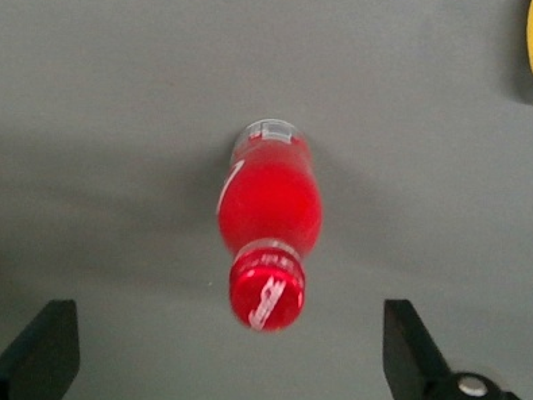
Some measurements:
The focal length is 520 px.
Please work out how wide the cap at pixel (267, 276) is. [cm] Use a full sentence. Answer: The breadth of the cap at pixel (267, 276) is about 2.7 cm.
